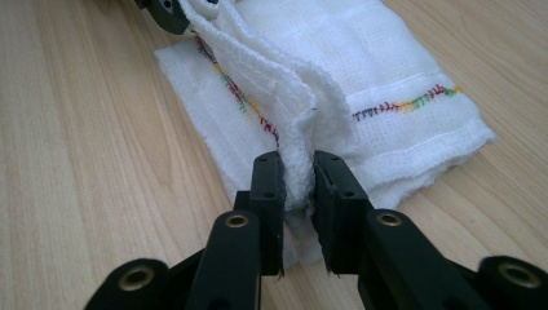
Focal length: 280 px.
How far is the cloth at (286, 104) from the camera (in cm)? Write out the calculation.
Physical span ≈ 12.0 cm
Edge pixels: (212, 155), (405, 25)
Apparent span = sqrt((405 - 212)^2 + (155 - 25)^2) = 233 px
Depth = focal length * physical span / apparent span = 280 * 12.0 / 233 = 14.4 cm
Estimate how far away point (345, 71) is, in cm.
13.3
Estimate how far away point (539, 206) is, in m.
0.135
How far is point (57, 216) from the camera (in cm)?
12.2
